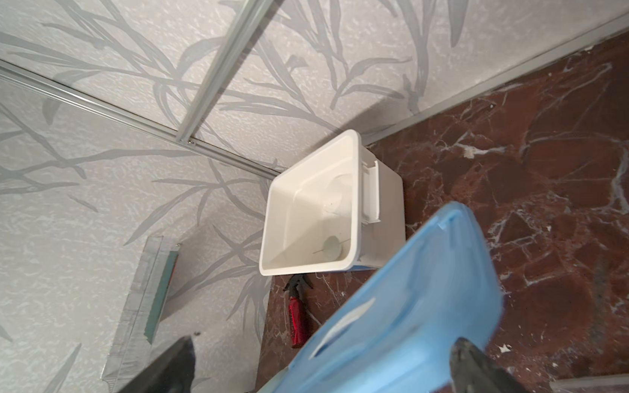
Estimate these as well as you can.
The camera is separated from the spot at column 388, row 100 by 0.58 meters.
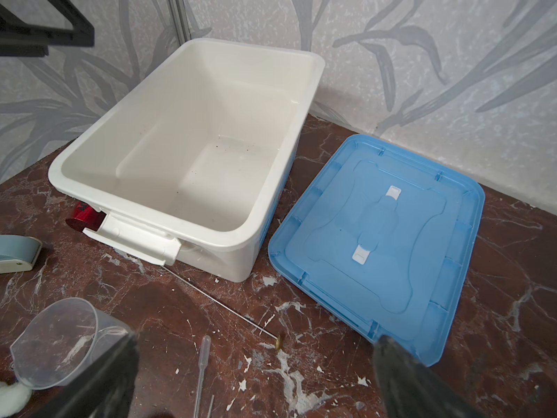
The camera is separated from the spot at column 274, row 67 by 0.40 meters.
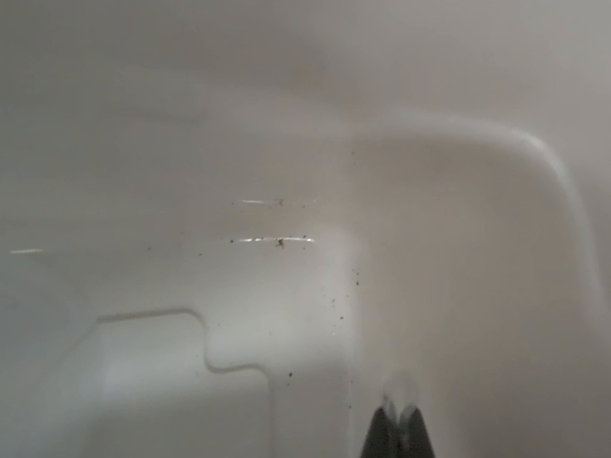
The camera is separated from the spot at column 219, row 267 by 0.15 meters.
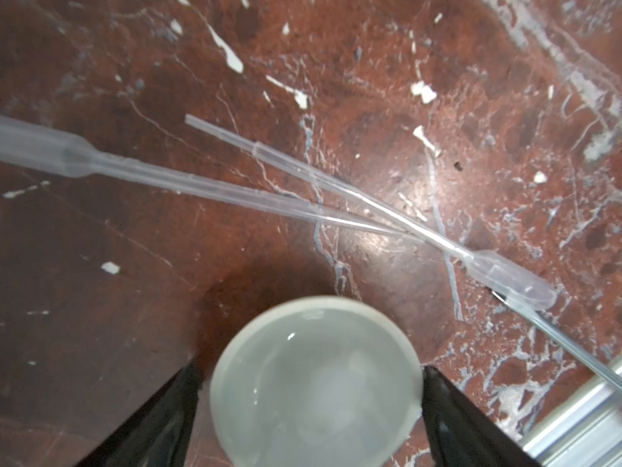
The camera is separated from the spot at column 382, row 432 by 0.09 meters.
